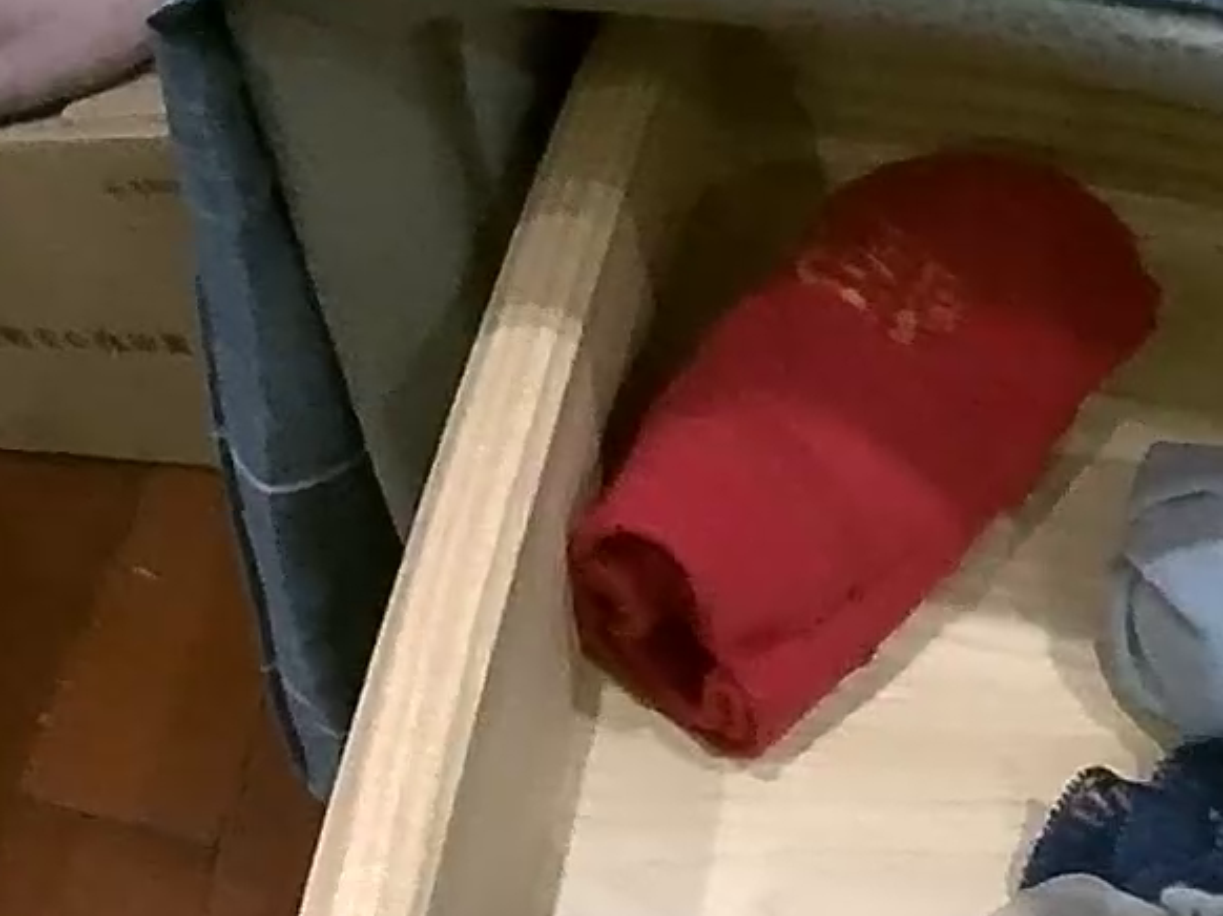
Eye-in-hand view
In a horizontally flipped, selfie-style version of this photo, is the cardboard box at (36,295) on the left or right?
Right.
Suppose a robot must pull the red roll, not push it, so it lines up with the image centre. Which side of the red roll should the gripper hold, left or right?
Left.
